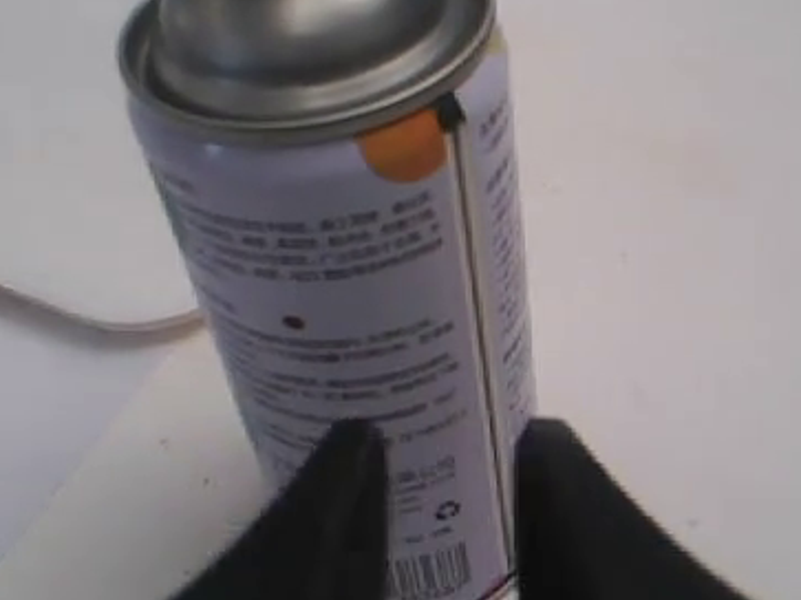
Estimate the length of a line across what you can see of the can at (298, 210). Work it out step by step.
Physical span ≈ 5.5 cm
Opposite edges: (176, 241), (515, 156)
Span in pixels = √((515 - 176)² + (241 - 156)²) = 349 px
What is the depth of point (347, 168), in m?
0.15
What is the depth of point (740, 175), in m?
0.35
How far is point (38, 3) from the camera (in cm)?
46.6
